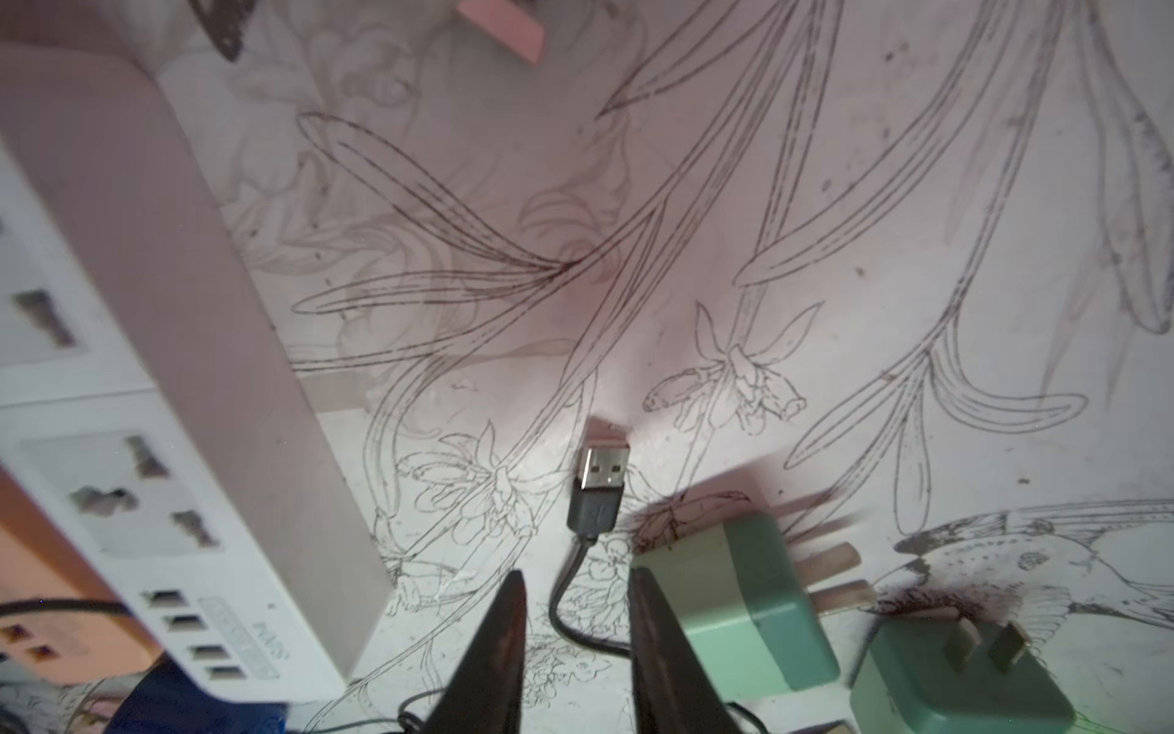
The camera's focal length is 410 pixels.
narrower than 3 cm, the small USB plug seen at column 597, row 493? True or false?
True

So how long's the small USB plug seen at column 597, row 493? [cm] Round it. Just the number.
3

Compute the depth of the small USB plug seen at column 597, row 493 in camera coordinates. [cm] Round it. Just the number.
11

